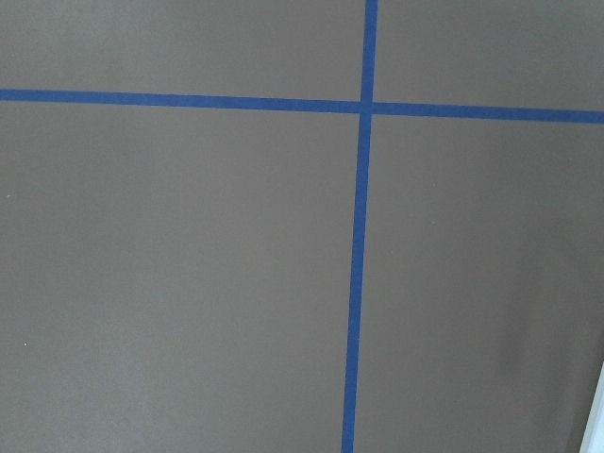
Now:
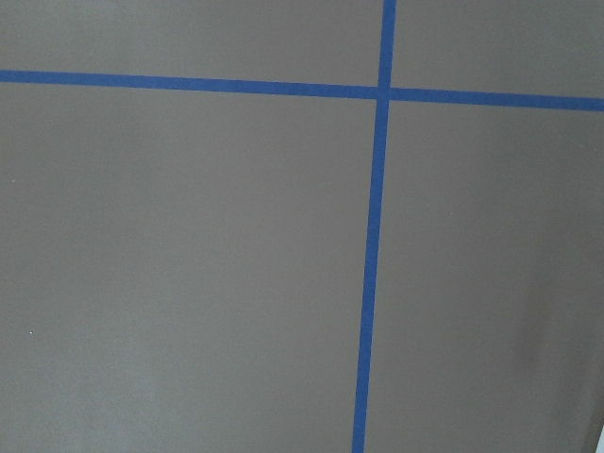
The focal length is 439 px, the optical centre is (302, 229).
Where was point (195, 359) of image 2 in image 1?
[187, 367]
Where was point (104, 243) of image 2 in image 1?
[97, 256]
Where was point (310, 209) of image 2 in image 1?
[297, 219]
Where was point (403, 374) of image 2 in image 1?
[390, 379]
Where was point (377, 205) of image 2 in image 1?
[362, 215]
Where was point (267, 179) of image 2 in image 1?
[255, 192]
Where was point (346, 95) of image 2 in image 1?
[331, 110]
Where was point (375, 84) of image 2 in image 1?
[358, 99]
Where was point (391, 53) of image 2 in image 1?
[373, 69]
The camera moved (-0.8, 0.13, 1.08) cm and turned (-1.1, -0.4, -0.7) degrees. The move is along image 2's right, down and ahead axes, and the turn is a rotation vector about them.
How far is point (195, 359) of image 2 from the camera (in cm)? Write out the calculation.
Match in image 1: (187, 367)
Lens distortion: small
With the camera's turn undone = (187, 367) rotated by (1.1, 0.4, 0.7) degrees = (189, 356)
Disparity in x = 189 − 195 = -6 px, too small to triangulate
Depth ≈ 36.6 cm
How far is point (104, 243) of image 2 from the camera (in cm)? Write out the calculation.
Match in image 1: (97, 256)
Lens distortion: small
With the camera's turn undone = (97, 256) rotated by (1.1, 0.4, 0.7) degrees = (101, 245)
Disparity in x = 101 − 104 = -3 px, too small to triangulate
Depth ≈ 36.4 cm
